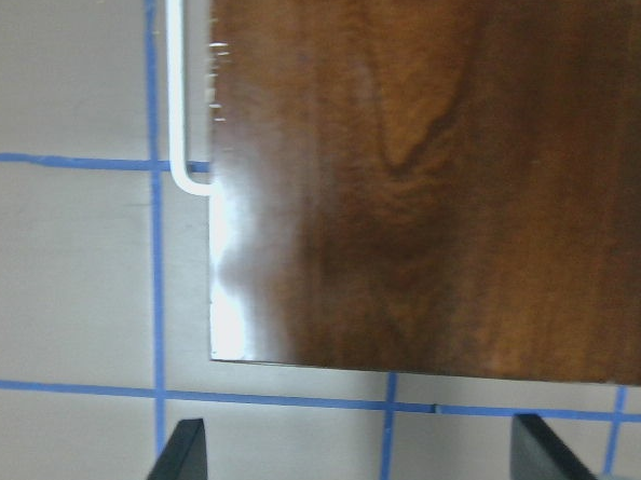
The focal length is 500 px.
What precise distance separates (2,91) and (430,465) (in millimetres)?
572

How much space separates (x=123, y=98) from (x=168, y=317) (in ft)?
0.71

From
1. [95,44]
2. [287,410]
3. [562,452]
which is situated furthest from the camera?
[287,410]

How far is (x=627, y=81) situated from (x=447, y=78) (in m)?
0.10

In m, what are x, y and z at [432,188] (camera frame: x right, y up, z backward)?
(0.061, 0.028, -0.274)

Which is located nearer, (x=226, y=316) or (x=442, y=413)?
(x=226, y=316)

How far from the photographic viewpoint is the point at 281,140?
26.8 centimetres

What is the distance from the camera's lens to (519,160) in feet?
0.89

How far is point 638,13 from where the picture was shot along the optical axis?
258 mm

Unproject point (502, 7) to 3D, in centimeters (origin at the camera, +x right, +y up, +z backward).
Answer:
(9.3, 11.9, -25.7)

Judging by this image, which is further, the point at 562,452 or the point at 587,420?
the point at 587,420

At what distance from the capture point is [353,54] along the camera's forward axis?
0.26m

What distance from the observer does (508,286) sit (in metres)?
0.28

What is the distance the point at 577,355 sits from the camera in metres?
0.29

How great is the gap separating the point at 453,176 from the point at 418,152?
0.93 inches

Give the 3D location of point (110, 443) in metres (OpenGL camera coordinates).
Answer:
(-0.226, -0.219, -0.532)

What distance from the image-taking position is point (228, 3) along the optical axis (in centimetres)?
25.5

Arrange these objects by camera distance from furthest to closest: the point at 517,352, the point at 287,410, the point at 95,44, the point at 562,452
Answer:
the point at 287,410
the point at 95,44
the point at 517,352
the point at 562,452

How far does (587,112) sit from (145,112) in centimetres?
37.3

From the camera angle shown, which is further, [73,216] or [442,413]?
[442,413]

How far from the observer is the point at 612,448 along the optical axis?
54.0cm

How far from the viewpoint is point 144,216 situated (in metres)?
0.49

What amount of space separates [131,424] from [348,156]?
41.4 cm
